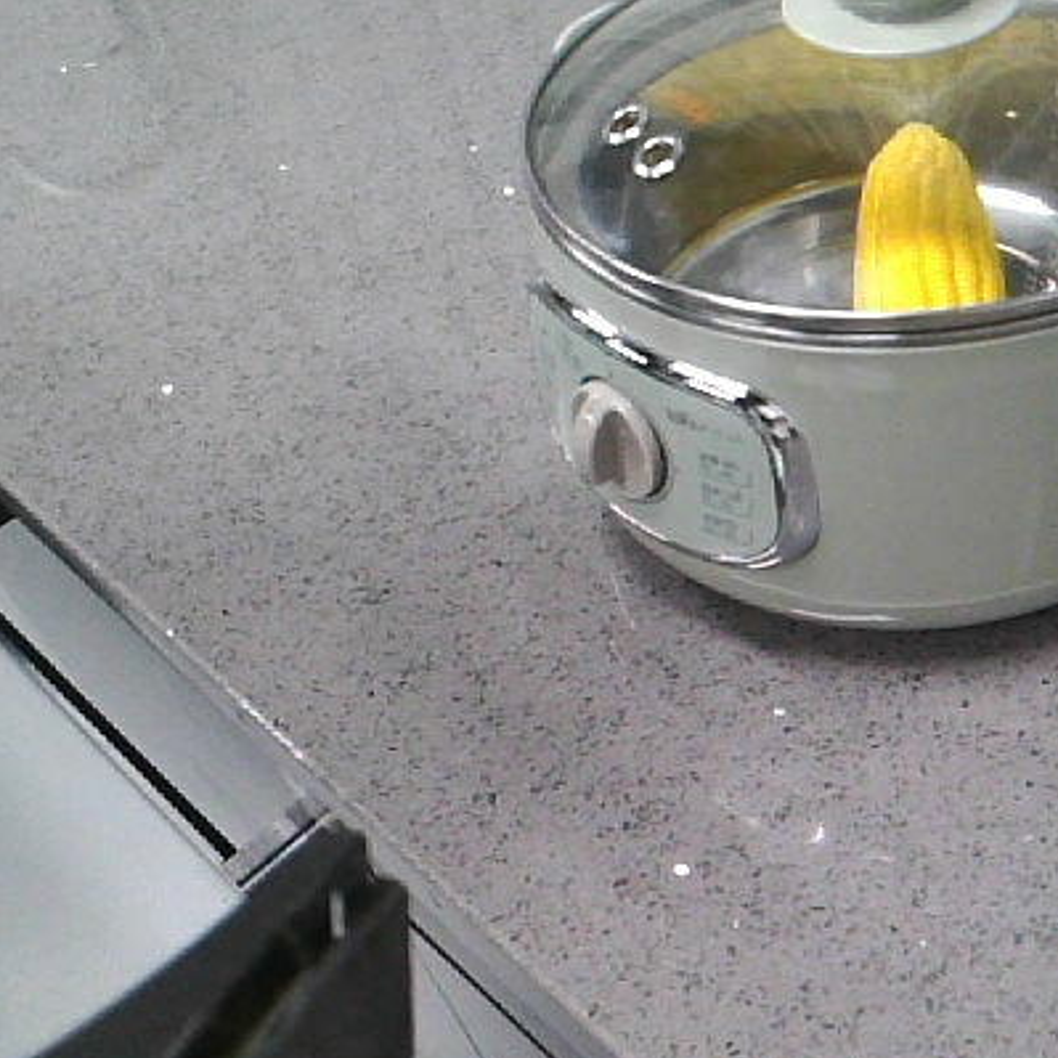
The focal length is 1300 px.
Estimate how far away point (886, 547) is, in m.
0.381
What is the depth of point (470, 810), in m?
0.410
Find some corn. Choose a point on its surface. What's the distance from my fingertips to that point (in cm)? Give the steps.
Where the fingertips would meet: at (743, 916), depth: about 11.7 cm
Corn: at (926, 255), depth: about 42.1 cm
Forward = object depth - fingertip depth = 42.1 - 11.7 = 30.4 cm
Right of the fingertips: about 6.7 cm
Down from the fingertips: about -12.9 cm
Total distance = sqrt(forward^2 + right^2 + down^2) = sqrt(30.4^2 + 6.7^2 + (-12.9)^2) = 33.7 cm
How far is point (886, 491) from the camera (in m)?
0.365
